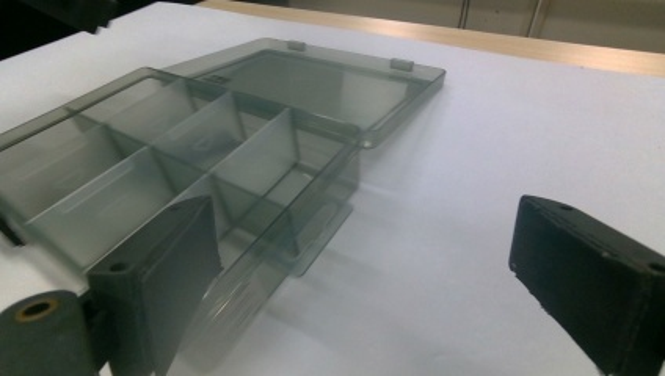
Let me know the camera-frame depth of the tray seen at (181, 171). The tray seen at (181, 171) is at a depth of 18.1 centimetres.
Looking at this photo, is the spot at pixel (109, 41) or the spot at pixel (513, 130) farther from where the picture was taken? In this photo, of the spot at pixel (109, 41) and the spot at pixel (513, 130), the more distant one is the spot at pixel (109, 41).
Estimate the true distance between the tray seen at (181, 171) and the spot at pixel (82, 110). The actual distance between the tray seen at (181, 171) and the spot at pixel (82, 110) is close to 10.7 centimetres.
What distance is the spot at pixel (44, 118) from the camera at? The image puts the spot at pixel (44, 118) at a depth of 21.7 centimetres.
